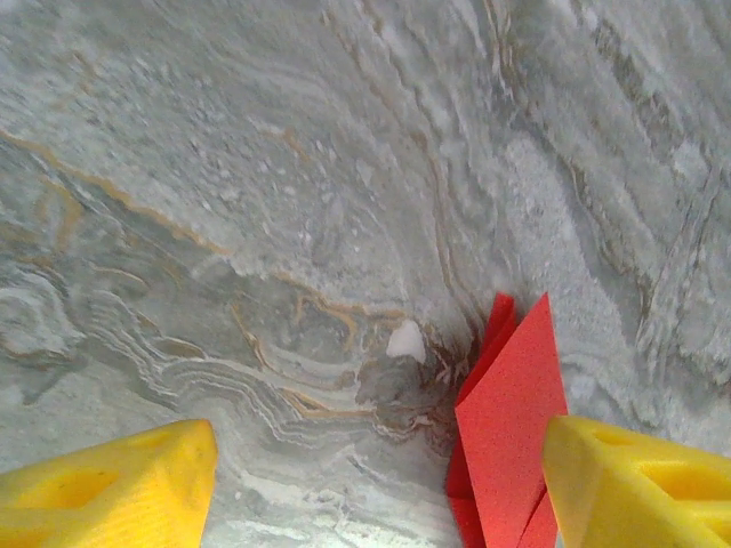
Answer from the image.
> what correction lines the end effector up with the paper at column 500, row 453? horizontal and vertical
Use cm.
Right by 6.3 centimetres; down by 10.6 centimetres
> How far must the jaws travel forward to reach the level of the paper, in cm?
9.6 centimetres
